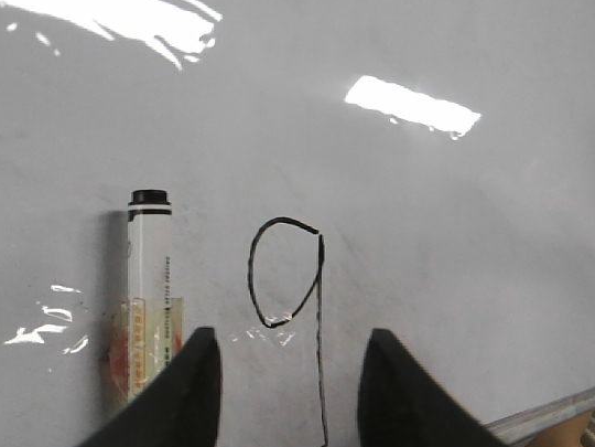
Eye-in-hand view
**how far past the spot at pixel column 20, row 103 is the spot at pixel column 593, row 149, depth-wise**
364 mm

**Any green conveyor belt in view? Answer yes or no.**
No

